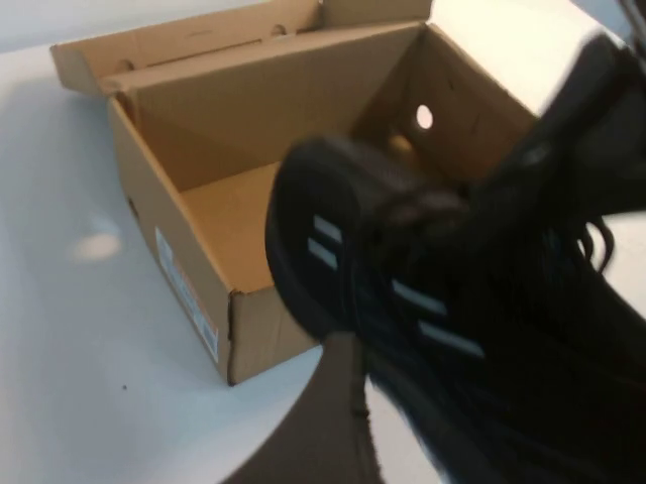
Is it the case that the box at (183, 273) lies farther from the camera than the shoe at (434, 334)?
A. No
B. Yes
B.
